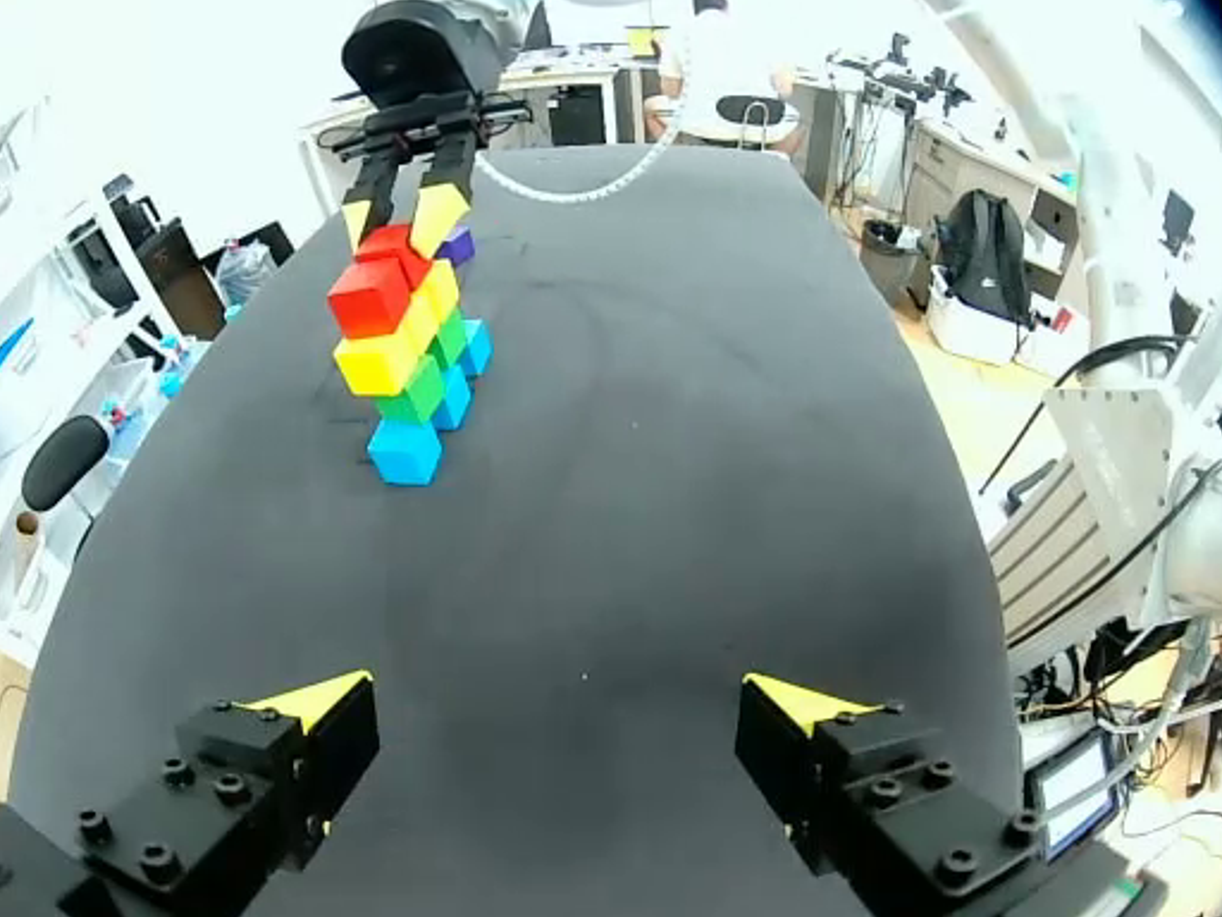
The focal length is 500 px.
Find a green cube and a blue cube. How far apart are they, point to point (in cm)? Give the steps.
Green cube: at (418, 402), depth ≈ 26.8 cm
Blue cube: at (402, 450), depth ≈ 27.0 cm
Gap across the image ≈ 2.8 cm
Depth gap = 27.0 − 26.8 = 0.2 cm
Distance = √(gap across the image² + depth gap²) = √(2.8² + 0.2²) = 2.8 cm
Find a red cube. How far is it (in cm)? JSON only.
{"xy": [371, 297], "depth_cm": 21.8}
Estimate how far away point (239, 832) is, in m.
0.047
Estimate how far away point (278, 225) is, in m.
1.724
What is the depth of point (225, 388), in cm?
39.4
